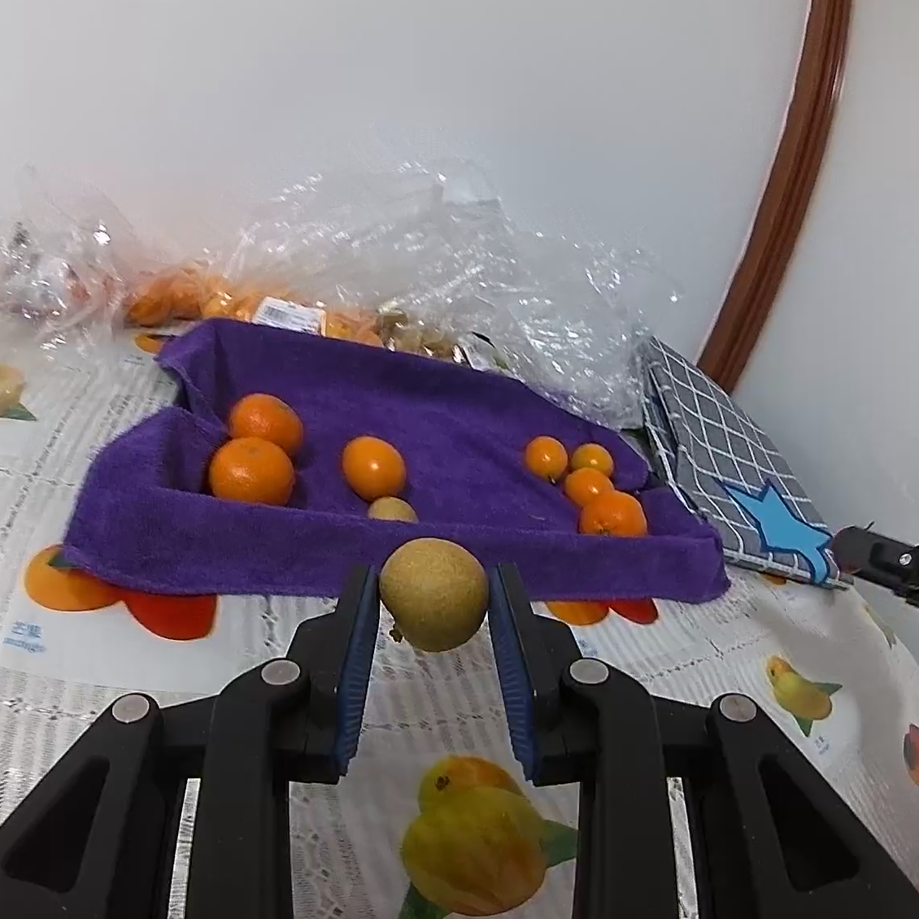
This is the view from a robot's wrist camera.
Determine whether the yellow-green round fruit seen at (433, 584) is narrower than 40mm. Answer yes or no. Yes.
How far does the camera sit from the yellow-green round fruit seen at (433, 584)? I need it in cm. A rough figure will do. It's 11cm away.
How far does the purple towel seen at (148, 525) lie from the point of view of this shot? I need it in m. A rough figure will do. About 0.17m from the camera.
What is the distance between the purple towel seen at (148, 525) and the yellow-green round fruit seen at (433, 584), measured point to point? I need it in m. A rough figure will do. It's about 0.12m.
